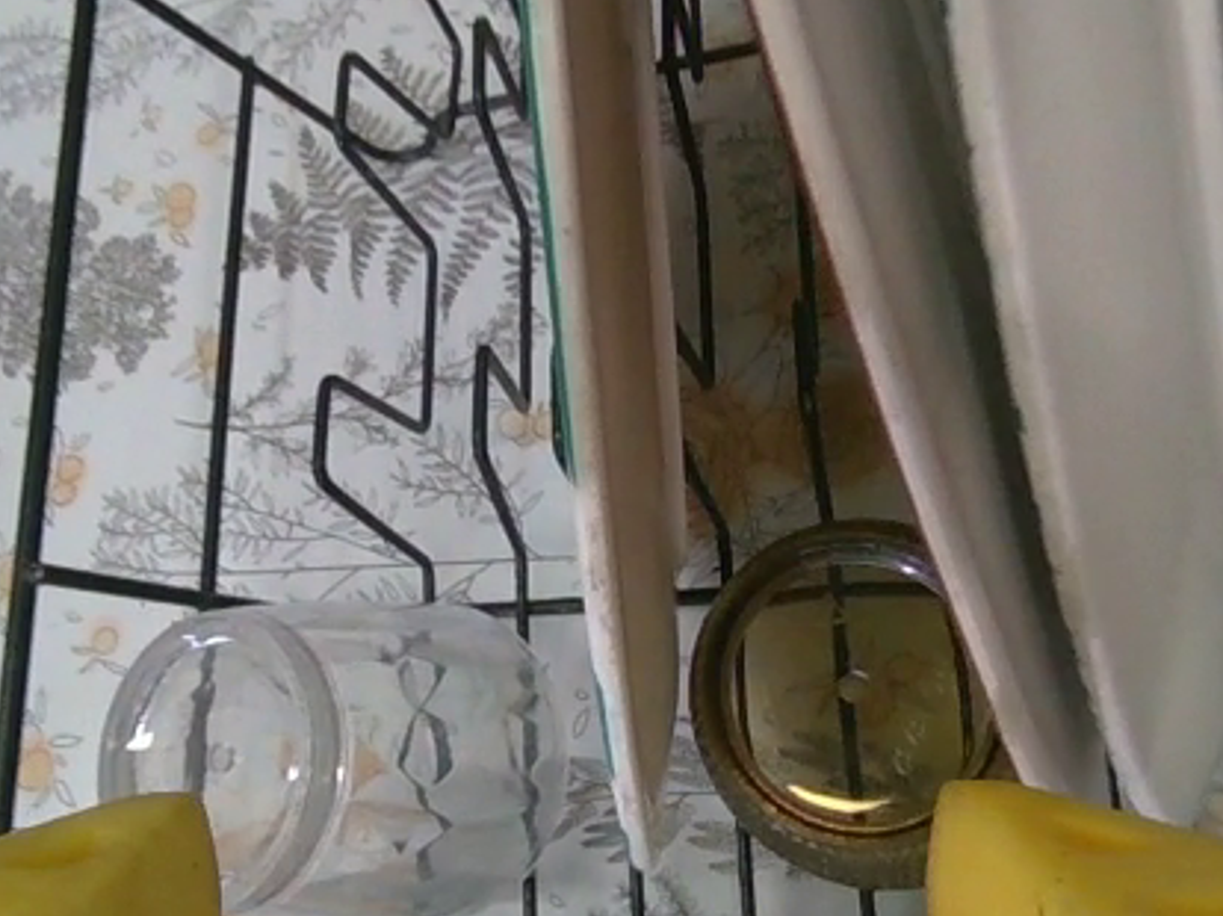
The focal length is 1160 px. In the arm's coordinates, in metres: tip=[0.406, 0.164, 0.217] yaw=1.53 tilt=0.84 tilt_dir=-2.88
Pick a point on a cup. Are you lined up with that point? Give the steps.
Cup: at (846, 701)
Spot straight below the gripper: (760, 829)
Gap right in the image ≈ 0.007 m
Gap up in the image ≈ 0.027 m
Image right, in the arm's axes = (cos(yaw), sin(yaw)) = (cos(1.53), sin(1.53)) = (0.041, 0.999)
Image up, in the arm's axes = (-sin(yaw), cos(yaw)) = (-0.999, 0.041)
Move = gap right × image right + gap up × image up = 0.007 × (0.041, 0.999) + 0.027 × (-0.999, 0.041) = (-0.027, 0.008) m
Target = tip + move = (0.406, 0.164) + (-0.027, 0.008) = (0.379, 0.172) m
Distance to move = √((-0.027)² + 0.008²) = 0.028 m
Lined up (within 0.02 m)? 0.028 ≥ 0.02, so no
